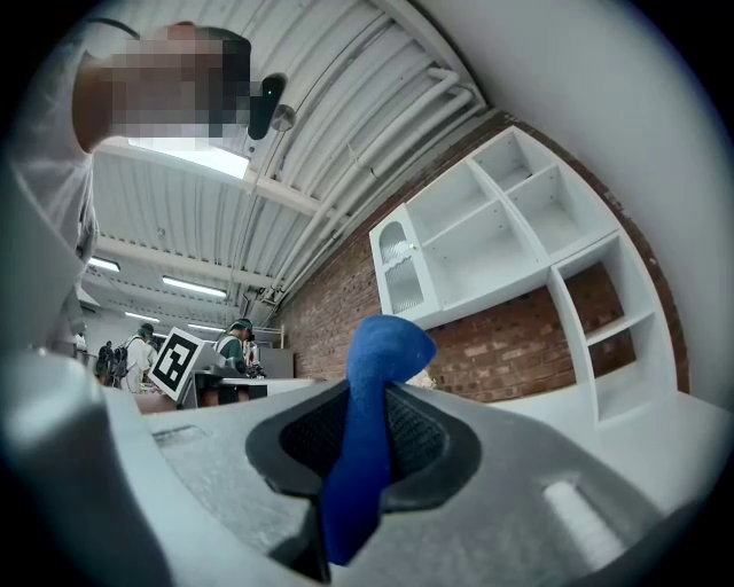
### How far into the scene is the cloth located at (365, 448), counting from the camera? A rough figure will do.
3 in

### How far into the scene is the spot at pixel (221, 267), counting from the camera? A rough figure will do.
98 in

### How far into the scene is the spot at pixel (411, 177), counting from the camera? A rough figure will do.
54 in

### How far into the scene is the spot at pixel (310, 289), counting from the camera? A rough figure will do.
99 in

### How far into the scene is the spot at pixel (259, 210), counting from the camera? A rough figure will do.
72 in

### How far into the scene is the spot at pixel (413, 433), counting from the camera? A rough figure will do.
3 in

